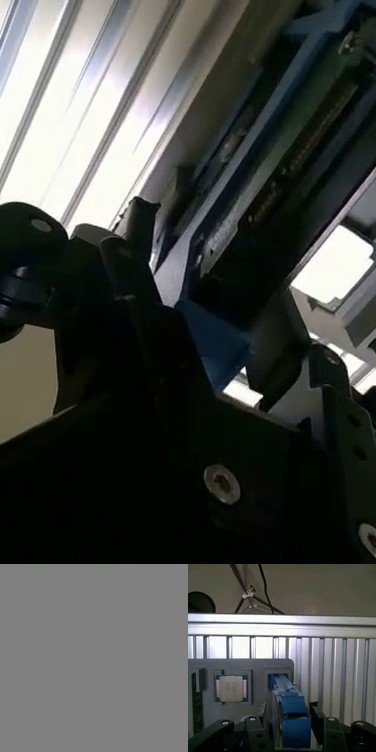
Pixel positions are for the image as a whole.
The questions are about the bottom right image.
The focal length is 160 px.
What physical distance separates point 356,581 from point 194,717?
129.4cm

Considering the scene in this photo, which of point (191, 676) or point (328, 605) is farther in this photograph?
point (328, 605)

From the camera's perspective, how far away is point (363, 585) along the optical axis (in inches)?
44.86

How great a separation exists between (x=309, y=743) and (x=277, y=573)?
1167mm

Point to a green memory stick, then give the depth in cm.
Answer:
[196, 704], 23.8 cm

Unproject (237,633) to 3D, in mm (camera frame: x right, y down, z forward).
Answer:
(-75, -41, 260)

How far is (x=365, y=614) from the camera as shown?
1.138 metres

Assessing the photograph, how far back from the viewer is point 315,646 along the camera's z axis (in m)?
0.276

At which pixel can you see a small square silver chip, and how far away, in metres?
(231, 688), 0.243 metres

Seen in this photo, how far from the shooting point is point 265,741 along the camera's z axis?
81mm

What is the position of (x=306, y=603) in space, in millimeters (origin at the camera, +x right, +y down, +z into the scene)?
(168, -386, 1100)

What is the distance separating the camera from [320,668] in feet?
0.910

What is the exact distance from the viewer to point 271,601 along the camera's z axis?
3.530 feet

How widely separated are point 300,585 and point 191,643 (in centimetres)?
100.9

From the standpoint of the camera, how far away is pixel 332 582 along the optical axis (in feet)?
3.673

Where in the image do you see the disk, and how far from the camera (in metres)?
(292, 717), 0.116 metres

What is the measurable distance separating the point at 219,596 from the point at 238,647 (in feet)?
3.105

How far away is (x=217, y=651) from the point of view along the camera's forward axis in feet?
0.847

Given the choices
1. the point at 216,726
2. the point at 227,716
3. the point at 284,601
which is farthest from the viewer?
the point at 284,601

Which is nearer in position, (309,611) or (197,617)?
(197,617)
